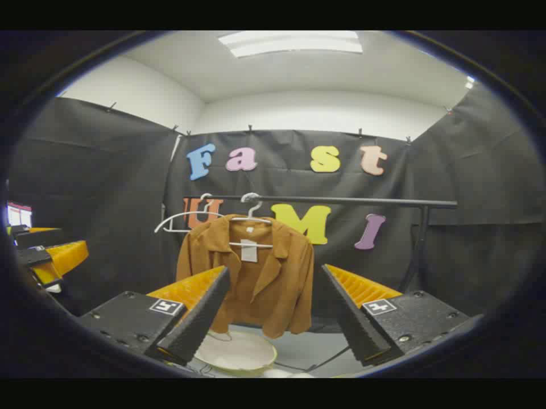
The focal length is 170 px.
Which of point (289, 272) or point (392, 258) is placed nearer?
point (289, 272)

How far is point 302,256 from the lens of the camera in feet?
1.580

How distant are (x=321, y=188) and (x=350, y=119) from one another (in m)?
0.780

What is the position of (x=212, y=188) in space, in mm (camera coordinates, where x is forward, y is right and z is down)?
(1103, -400, -128)

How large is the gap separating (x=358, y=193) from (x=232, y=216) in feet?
2.543

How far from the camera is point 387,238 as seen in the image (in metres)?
0.881

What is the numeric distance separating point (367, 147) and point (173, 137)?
1358 millimetres

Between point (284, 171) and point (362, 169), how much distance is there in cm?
49.8

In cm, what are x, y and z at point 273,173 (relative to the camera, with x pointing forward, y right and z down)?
(104.7, 0.5, -21.6)

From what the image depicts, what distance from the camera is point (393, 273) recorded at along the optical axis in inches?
33.20

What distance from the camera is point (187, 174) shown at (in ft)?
3.753

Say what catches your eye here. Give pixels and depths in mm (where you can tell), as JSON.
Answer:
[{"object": "brown jacket", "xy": [261, 278], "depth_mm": 486}, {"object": "black rail", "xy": [352, 200]}, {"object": "pale round laundry hamper", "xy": [236, 352]}, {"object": "white hanger", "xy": [252, 220]}]

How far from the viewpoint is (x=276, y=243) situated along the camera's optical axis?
47.3cm

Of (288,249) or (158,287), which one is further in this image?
(158,287)

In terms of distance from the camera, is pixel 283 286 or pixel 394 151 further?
pixel 394 151

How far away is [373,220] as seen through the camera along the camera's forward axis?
90.7 cm

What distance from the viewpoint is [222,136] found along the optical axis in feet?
3.654

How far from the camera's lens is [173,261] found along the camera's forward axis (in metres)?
0.980
